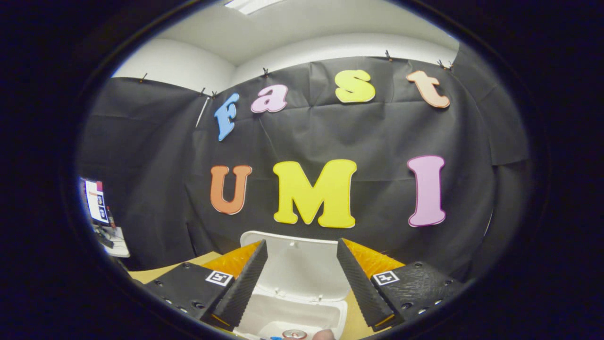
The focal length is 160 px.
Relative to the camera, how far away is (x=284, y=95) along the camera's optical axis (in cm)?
69.4

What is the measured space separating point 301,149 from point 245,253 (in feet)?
1.784

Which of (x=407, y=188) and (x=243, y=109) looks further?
(x=243, y=109)

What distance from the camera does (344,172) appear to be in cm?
54.8

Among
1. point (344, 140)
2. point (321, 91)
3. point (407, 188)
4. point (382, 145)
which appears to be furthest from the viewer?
point (321, 91)

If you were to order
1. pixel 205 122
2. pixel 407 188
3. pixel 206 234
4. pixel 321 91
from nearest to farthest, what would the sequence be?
pixel 407 188 < pixel 321 91 < pixel 206 234 < pixel 205 122

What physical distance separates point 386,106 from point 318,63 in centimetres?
51.4

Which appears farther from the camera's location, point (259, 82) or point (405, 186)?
point (259, 82)

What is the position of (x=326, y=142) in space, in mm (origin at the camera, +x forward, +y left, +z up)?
(587, -93, 150)

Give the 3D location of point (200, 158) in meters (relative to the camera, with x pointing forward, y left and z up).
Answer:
(0.838, 0.699, 0.129)

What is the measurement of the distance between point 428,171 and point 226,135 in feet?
3.400

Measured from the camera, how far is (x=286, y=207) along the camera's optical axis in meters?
0.615

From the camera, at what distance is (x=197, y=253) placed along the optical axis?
791 millimetres

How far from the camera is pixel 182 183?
79.7 cm

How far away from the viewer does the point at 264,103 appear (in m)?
0.732

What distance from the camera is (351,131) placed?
55.6cm

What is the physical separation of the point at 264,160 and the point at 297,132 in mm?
211

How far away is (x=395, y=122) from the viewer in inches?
19.34

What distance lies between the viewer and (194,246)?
31.15 inches

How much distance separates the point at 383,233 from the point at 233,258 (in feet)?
1.768

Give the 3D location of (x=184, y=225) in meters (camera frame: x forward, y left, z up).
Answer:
(0.767, 0.852, -0.402)

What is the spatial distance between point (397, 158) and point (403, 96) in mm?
342

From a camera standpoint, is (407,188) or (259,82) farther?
(259,82)
